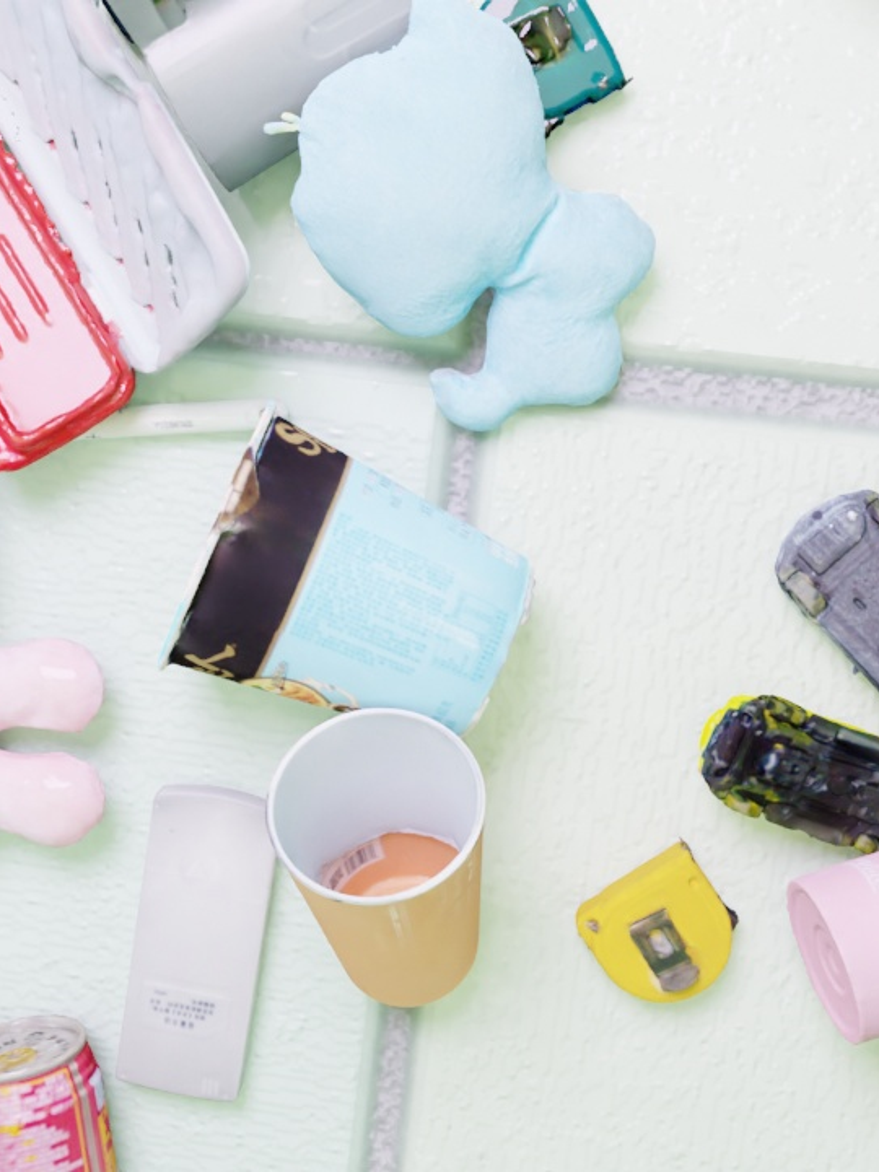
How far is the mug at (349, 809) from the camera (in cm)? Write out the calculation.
Edge pixels: (383, 709), (383, 1005)
Actual size across the view ≈ 11.4 cm
Size in pixels = 1005 - 709 = 296 px
Focal length ≈ 1490 px
Depth = focal length * actual size / size in pixels = 1490 * 11.4 / 296 = 57.4 cm
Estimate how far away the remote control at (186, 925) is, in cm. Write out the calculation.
Edge pixels: (224, 788), (178, 1095)
Actual size across the view ≈ 13.3 cm
Size in pixels = sqrt((224 - 178)^2 + (1095 - 788)^2) = 310 px
Depth = focal length * actual size / size in pixels = 1490 * 13.3 / 310 = 63.9 cm
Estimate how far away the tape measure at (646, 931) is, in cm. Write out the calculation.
Edge pixels: (602, 970), (718, 893)
Actual size across the view ≈ 5.8 cm
Size in pixels = sqrt((718 - 602)^2 + (970 - 893)^2) = 139 px
Depth = focal length * actual size / size in pixels = 1490 * 5.8 / 139 = 62.2 cm
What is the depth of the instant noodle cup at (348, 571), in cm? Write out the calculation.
Edge pixels: (212, 532), (508, 649)
Actual size across the view ≈ 12.3 cm
Size in pixels = sqrt((508 - 212)^2 + (649 - 532)^2) = 318 px
Depth = focal length * actual size / size in pixels = 1490 * 12.3 / 318 = 57.6 cm
